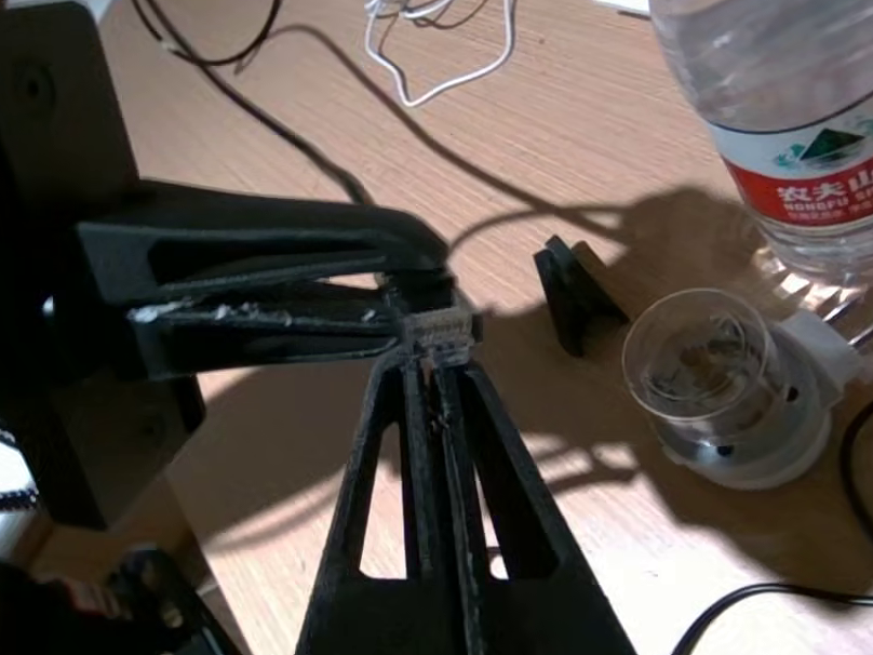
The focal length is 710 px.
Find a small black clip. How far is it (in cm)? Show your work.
Location: (577, 301)
Edge pixels: (550, 313), (592, 277)
Span in the image = √((592 − 550)² + (313 − 277)²) = 55 px
Physical span ≈ 2.6 cm
Depth = focal length × physical span / span in the image = 710 × 2.6 / 55 = 33.6 cm
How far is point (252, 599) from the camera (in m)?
0.445
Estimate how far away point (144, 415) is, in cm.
17.3
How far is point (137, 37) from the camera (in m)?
0.898
